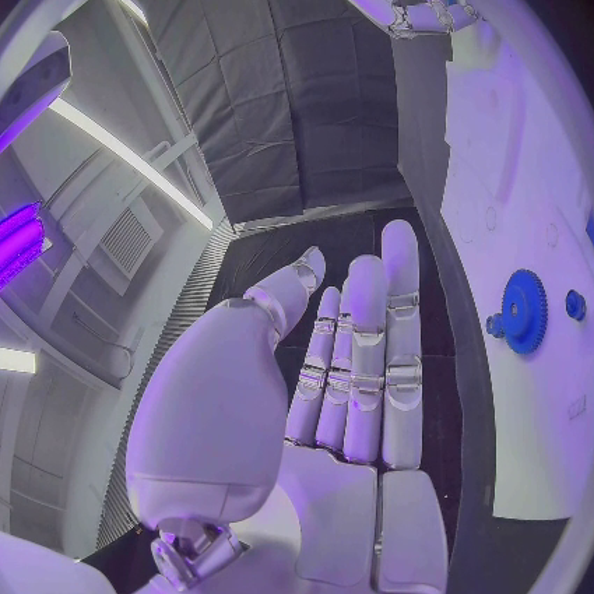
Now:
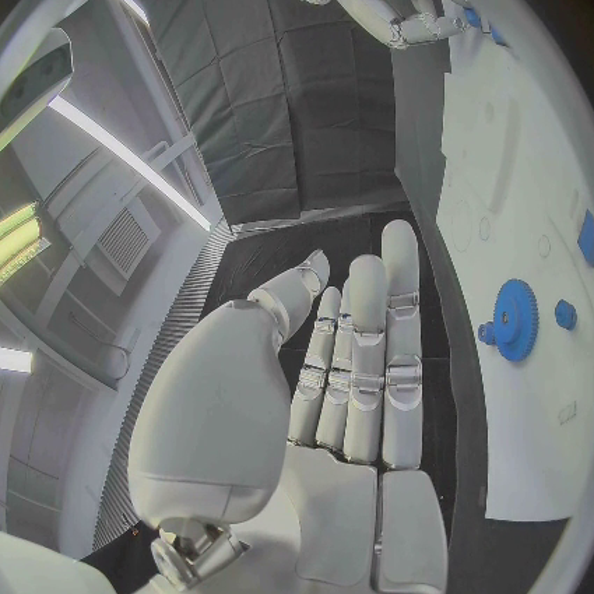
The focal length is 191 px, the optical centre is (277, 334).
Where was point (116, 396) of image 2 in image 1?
[120, 395]
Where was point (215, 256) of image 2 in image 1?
[218, 255]
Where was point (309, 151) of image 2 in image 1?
[311, 148]
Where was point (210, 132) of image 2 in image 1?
[211, 131]
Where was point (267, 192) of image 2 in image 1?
[269, 190]
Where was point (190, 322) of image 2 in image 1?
[191, 321]
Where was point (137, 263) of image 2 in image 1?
[140, 263]
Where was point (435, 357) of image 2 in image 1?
[438, 354]
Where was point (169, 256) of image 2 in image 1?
[172, 255]
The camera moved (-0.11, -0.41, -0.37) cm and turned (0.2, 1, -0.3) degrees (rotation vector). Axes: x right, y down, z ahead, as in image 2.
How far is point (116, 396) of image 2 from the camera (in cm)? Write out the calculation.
In image 1: (120, 395)
Lens distortion: too large to triangulate
Depth ≈ 113.0 cm
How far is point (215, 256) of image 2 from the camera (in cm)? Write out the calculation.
In image 1: (218, 255)
Lens distortion: too large to triangulate
Depth ≈ 134.3 cm
